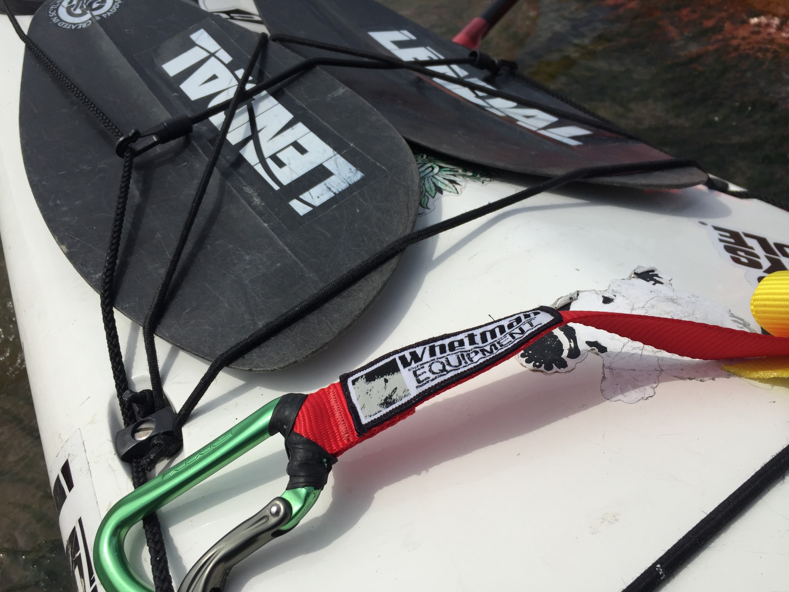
> What distance is there between the peeling white sticker at pixel column 622, row 352 and the floral decal on deck at pixel column 443, row 179? Report lengths in cm.
17.8 cm
> I'd like to know which is nearer the camera: the black rubber tape on carabiner at pixel column 300, row 446 or the floral decal on deck at pixel column 443, row 179.
the black rubber tape on carabiner
